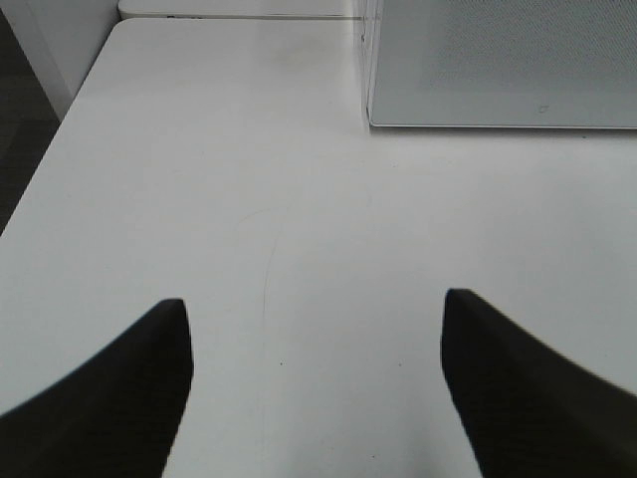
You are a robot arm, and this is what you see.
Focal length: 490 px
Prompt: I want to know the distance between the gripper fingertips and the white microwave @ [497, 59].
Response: 41.2 centimetres.

